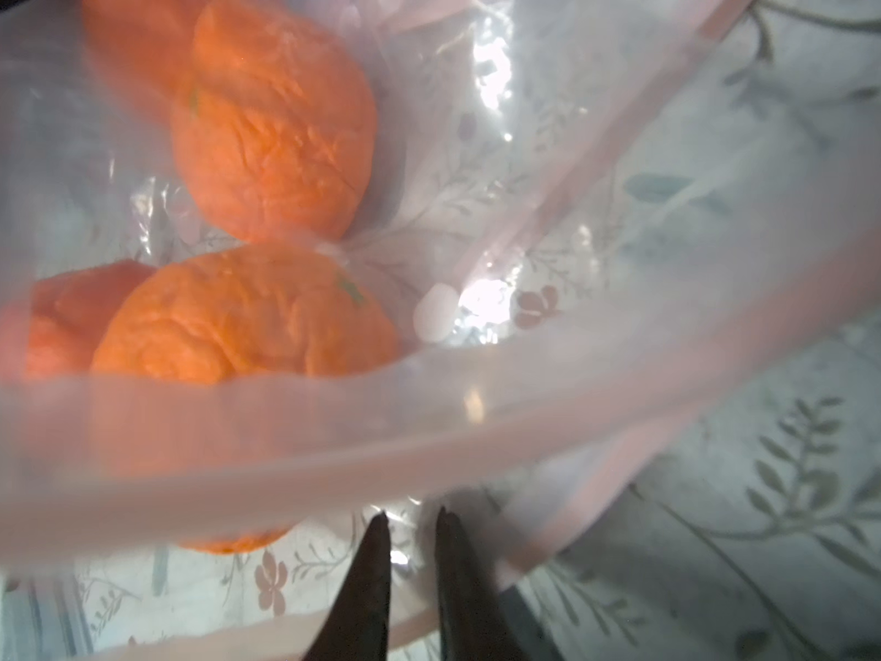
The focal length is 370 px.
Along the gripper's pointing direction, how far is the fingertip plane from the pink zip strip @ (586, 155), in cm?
4.3

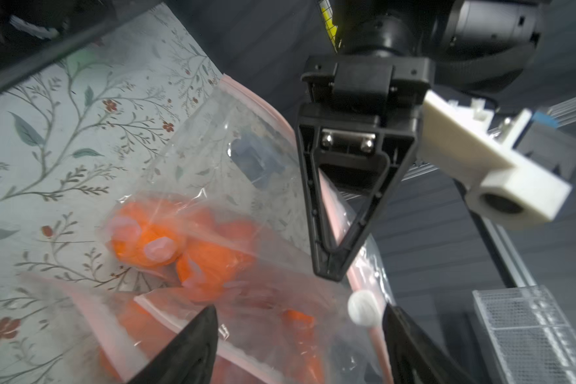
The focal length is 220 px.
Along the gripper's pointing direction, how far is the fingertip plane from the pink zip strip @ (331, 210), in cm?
5.1

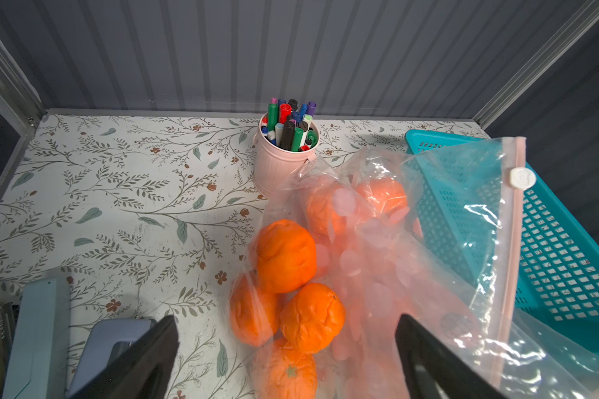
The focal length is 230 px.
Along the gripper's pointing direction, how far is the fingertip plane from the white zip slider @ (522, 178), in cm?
9.2

